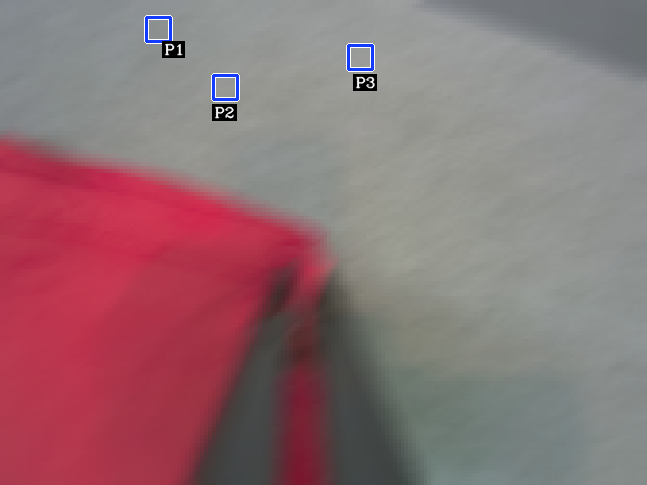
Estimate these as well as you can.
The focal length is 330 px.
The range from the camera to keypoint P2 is 10.7 cm.
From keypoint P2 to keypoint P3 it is 4.7 cm.
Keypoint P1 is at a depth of 10.7 cm.
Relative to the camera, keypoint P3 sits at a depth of 11.5 cm.
